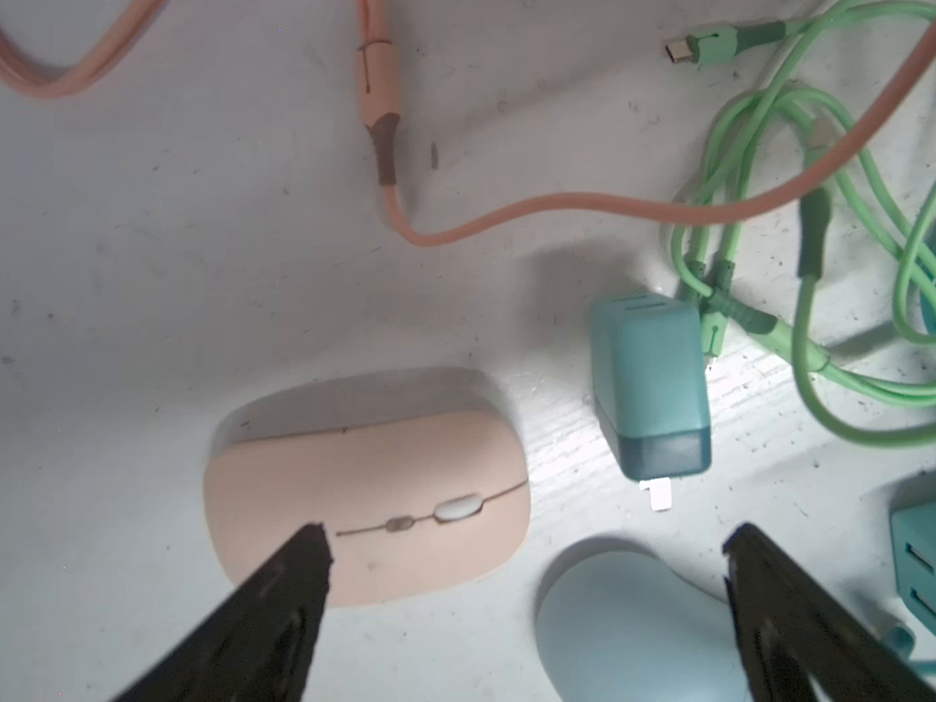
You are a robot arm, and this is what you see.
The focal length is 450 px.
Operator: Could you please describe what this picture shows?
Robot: A pale, scuffed surface holds a pink computer mouse, a rounded light blue object, teal charger-like blocks, and pink and green cables, with two dark gripper fingers at the bottom.
Operator: In the wrist camera image, what side-to-side and up-down translation aligns the tool tip with the blue mouse @ (629, 622)? Reply in plain English.
Robot: Just 36 mm right and 76 mm down.
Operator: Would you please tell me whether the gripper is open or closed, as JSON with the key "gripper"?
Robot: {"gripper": "open"}
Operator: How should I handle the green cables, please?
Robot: Gently, without tugging or kinking them.
Operator: L/R offset to the teal charger @ (650, 384) from the tips? Reply in plain English.
Robot: For the teal charger @ (650, 384): 35 mm right.
Operator: Please find the distance between the pink mouse @ (371, 454) and the gripper's fingertips. Reply in plain English.
Robot: 68 mm.
Operator: in gripper-cam coordinates, is the teal charger @ (650, 384) an up move or a down move? Reply in plain English.
Robot: Should be up.
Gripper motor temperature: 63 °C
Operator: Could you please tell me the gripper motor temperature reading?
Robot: The gripper motor temperature is 63 °C.
